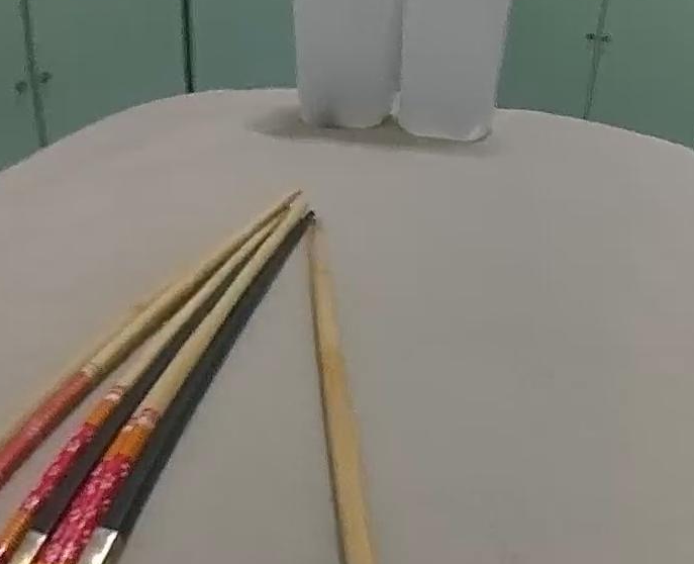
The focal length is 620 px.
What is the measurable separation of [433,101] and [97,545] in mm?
372

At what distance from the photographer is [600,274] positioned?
257 mm

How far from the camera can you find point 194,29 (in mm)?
1590

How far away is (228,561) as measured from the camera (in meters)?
0.13

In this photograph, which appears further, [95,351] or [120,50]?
[120,50]

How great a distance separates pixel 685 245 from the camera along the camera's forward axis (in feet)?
0.96

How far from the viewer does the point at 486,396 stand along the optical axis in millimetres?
183

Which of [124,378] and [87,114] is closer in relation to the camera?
[124,378]

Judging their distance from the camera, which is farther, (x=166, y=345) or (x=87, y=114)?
(x=87, y=114)

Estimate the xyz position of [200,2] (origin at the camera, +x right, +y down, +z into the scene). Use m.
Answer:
(-0.410, -0.792, 1.568)

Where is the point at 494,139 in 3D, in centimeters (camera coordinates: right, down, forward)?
(10.3, -10.8, 44.1)

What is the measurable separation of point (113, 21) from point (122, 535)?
5.221 ft

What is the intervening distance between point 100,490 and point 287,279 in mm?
123

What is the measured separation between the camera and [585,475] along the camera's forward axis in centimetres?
15.2

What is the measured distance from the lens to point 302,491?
0.492 feet

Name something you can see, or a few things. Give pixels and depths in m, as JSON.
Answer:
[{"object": "plain wooden chopstick", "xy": [347, 472], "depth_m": 0.151}, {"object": "counter", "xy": [627, 432], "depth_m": 0.168}, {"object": "bundled chopsticks", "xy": [92, 482], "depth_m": 0.149}]

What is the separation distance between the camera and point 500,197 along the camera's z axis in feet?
1.09

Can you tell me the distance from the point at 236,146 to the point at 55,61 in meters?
1.23
